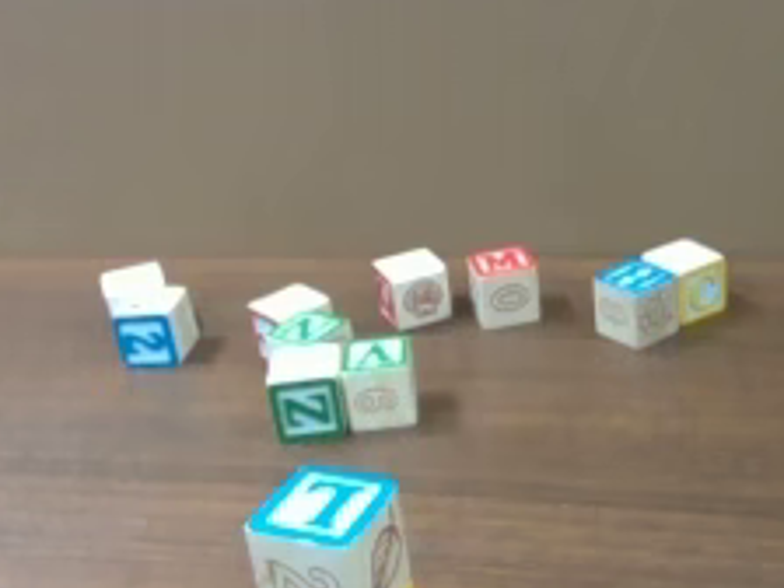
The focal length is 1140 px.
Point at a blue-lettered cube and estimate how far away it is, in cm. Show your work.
Pixel: (635, 292)
Edge pixels: (637, 260), (637, 348)
Size in the image = 348 - 260 = 88 px
True size ≈ 4.2 cm
Depth = focal length × true size / size in the image = 1140 × 4.2 / 88 = 54.4 cm
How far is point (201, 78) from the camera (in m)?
0.651
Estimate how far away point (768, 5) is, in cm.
57.5
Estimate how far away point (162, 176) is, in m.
0.683
